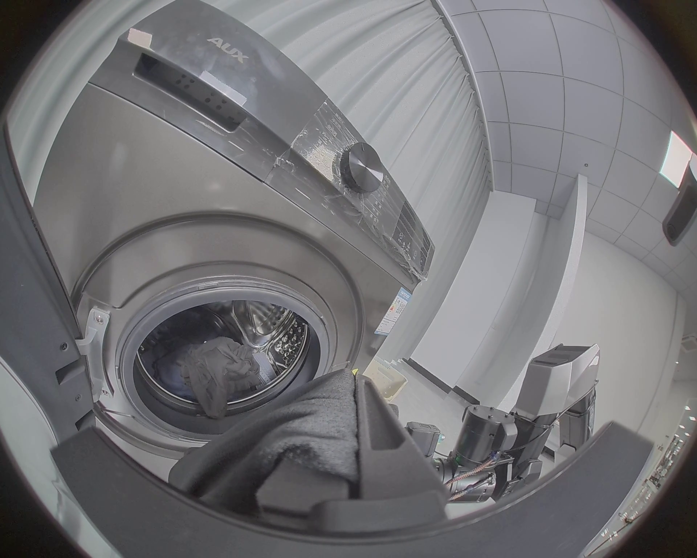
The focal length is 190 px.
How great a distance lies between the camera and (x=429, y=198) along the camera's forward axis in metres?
1.271

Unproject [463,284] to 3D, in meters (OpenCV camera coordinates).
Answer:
(1.491, 0.083, 2.228)

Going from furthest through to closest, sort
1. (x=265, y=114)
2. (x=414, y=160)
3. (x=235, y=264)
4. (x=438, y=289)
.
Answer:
(x=438, y=289)
(x=414, y=160)
(x=235, y=264)
(x=265, y=114)

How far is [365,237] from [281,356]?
50.0 centimetres

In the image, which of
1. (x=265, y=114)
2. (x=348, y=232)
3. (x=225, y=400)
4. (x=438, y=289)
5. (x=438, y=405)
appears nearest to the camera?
(x=265, y=114)

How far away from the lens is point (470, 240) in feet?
7.527

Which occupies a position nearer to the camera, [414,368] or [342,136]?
[342,136]

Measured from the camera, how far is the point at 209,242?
0.154 meters

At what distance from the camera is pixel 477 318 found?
202.3 centimetres

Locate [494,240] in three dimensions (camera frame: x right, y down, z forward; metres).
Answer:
(1.982, -0.520, 2.139)

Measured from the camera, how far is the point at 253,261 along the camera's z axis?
191 millimetres

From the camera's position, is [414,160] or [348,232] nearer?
[348,232]

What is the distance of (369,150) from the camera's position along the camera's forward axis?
0.199m

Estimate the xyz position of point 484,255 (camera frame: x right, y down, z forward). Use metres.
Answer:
(1.812, -0.307, 2.166)

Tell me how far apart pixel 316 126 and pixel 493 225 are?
2.963m

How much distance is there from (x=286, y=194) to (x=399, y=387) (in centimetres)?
100.1

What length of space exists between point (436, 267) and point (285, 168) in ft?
6.088

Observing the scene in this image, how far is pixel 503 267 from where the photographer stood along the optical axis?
78.62 inches

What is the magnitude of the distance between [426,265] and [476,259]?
7.815 ft

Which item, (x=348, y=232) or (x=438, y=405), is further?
(x=438, y=405)

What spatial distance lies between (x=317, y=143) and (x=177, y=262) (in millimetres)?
179

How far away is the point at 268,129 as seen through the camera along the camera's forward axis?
12.8 cm

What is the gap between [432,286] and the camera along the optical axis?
1.895 metres
